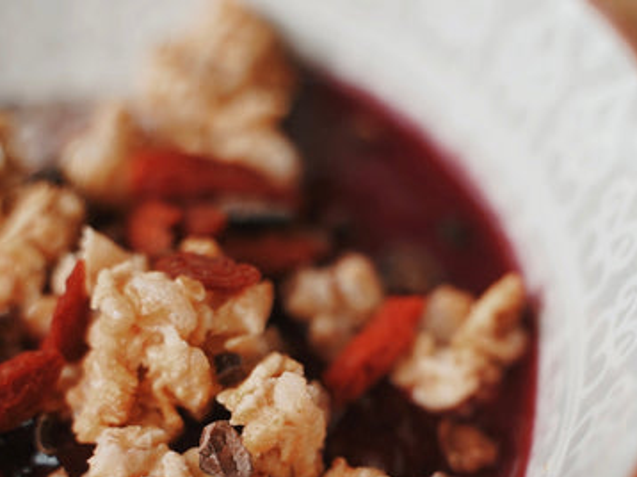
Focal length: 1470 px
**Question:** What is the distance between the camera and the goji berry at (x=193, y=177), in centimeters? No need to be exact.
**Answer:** 17 cm, roughly.

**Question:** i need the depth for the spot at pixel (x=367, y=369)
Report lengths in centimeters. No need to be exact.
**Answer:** That's 16 cm.

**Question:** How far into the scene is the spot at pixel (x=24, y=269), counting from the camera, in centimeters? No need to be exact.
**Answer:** 16 cm or so.

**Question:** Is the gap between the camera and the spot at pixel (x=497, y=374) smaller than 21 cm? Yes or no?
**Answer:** yes

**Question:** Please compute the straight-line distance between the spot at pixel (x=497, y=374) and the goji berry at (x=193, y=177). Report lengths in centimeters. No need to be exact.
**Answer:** ~4 cm

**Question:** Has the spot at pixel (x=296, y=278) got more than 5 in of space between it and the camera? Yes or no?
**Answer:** yes

